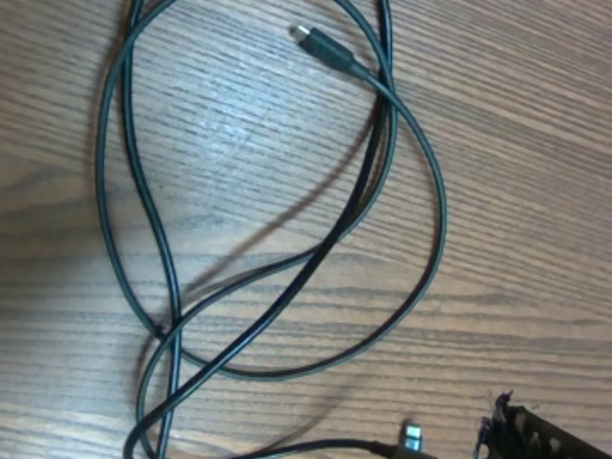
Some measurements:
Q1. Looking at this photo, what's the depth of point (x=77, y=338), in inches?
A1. 10.3in, roughly.

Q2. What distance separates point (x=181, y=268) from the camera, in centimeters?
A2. It's 27.3cm away.

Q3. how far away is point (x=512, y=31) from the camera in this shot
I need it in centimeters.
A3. 30.5cm or so.

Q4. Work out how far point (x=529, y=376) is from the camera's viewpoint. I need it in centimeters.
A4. Point (x=529, y=376) sits about 36.5cm away.

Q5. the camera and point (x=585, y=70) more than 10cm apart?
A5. yep

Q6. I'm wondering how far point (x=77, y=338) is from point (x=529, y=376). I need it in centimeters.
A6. Around 27.4cm, point to point.

